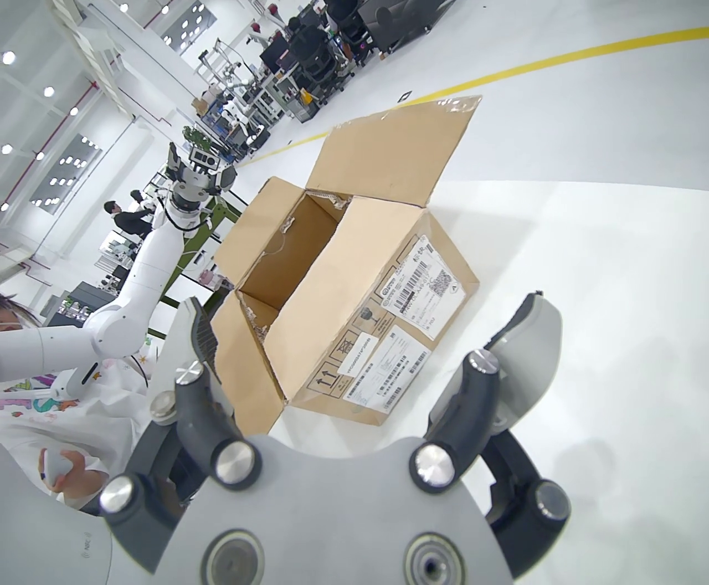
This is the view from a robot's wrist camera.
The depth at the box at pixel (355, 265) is 28.2 cm.
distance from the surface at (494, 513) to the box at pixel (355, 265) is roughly 23.1 cm
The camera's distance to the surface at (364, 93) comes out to 329.2 cm.
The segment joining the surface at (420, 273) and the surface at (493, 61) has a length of 240.0 cm.
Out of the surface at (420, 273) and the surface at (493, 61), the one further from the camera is the surface at (493, 61).
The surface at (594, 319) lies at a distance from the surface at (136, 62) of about 748.0 cm.
